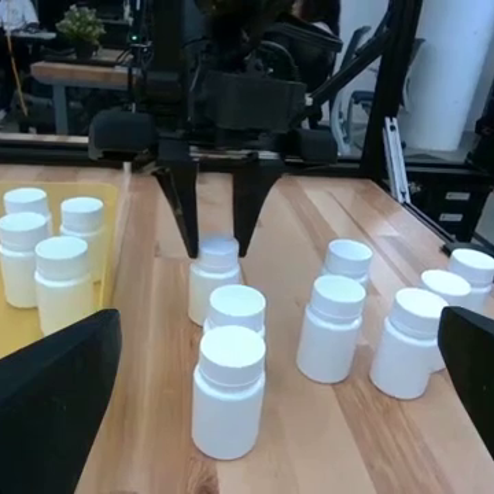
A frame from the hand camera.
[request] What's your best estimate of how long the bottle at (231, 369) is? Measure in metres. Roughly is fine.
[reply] 0.08 m
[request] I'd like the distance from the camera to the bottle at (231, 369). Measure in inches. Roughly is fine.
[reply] 9 in
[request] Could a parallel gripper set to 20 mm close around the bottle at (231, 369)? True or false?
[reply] False
